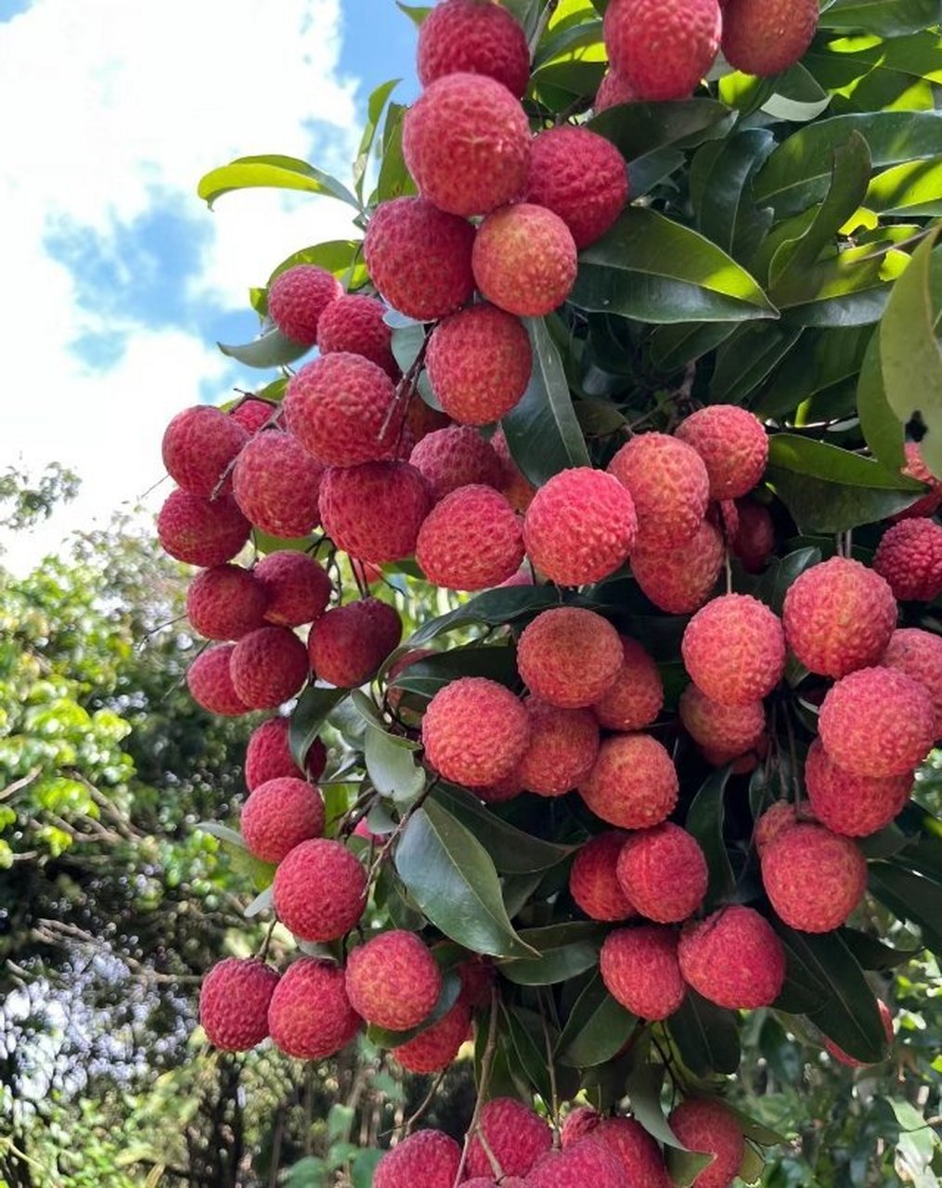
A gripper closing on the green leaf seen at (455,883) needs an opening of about 1.0 inches.
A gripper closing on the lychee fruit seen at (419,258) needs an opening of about 1.3 inches.
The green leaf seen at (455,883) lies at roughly 19.1 inches from the camera.
